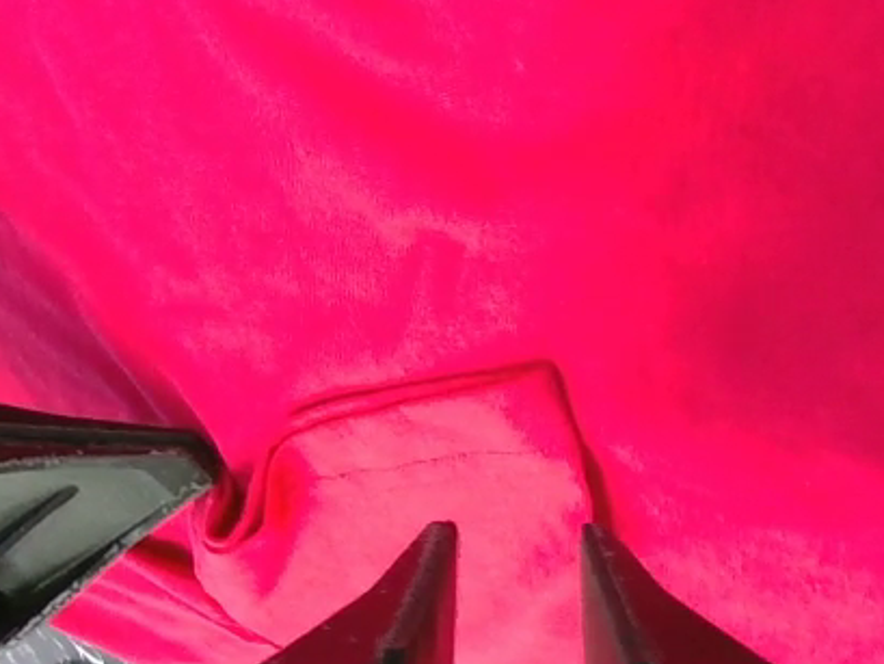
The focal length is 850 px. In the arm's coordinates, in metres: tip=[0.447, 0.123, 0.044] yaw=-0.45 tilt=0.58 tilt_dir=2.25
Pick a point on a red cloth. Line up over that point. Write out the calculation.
Red cloth: at (519, 219)
Spot straight below the gripper: (595, 445)
Offset right in the image ≈ -0.016 m
Offset up in the image ≈ 0.045 m
Image right, in the arm's axes = (cos(yaw), sin(yaw)) = (cos(-0.45), sin(-0.45)) = (0.900, -0.435)
Image up, in the arm's axes = (-sin(yaw), cos(yaw)) = (0.435, 0.900)
Move = offset right × image right + offset up × image up = -0.016 × (0.900, -0.435) + 0.045 × (0.435, 0.900) = (0.005, 0.047) m
New position = tip + move = (0.447, 0.123) + (0.005, 0.047) = (0.452, 0.170) m
Length of the move = √(0.005² + 0.047²) = 0.047 m
Already lined up (within 0.02 m)? 0.047 ≥ 0.02, so no
